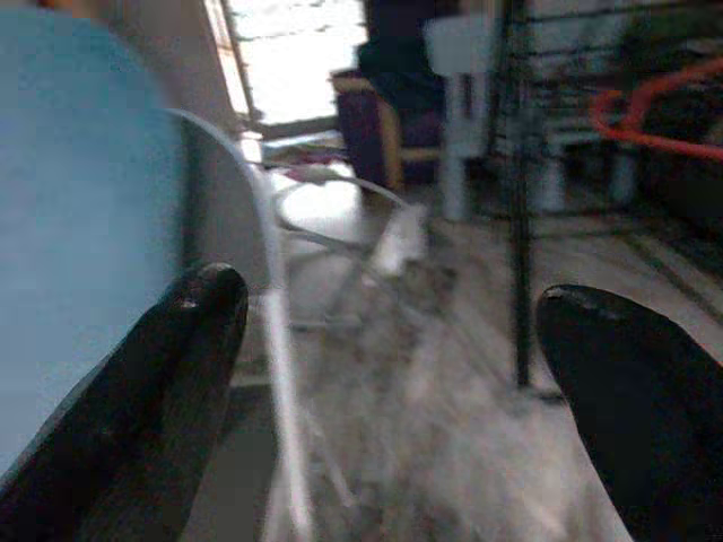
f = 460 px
Identify the one closer to the camera: pixel (240, 248) or pixel (410, 350).
pixel (240, 248)
Identify the one closer to the camera: pixel (515, 241) or pixel (112, 114).
pixel (112, 114)
Identify the one closer to the camera: pixel (438, 475) or pixel (433, 339).
pixel (438, 475)
Give me the range from the camera to pixel (112, 107). I need it in m.
0.350
Find the distance between pixel (112, 107) and pixel (515, 241). I need it in m.
0.667
